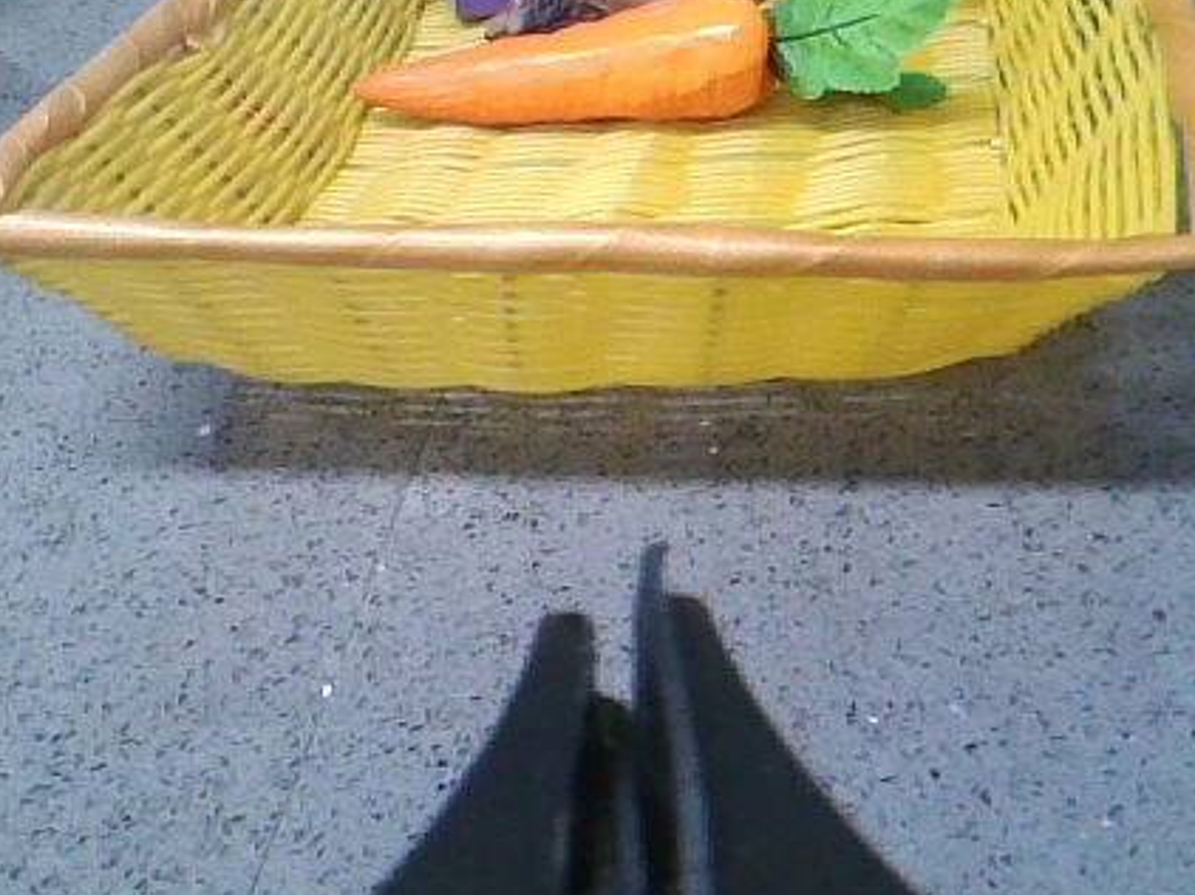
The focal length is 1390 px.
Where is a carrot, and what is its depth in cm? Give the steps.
Pixel: (686, 55)
Endpoints: (374, 71), (770, 50)
Apparent size = sqrt((770 - 374)^2 + (71 - 50)^2) = 397 px
Physical size: about 13.5 cm
Depth = focal length * physical size / apparent size = 1390 * 13.5 / 397 = 47.3 cm
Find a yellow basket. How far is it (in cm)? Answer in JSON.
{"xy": [1083, 151], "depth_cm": 36.6}
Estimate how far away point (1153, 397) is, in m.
0.349
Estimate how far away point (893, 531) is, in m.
0.322
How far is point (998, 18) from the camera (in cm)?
48.6
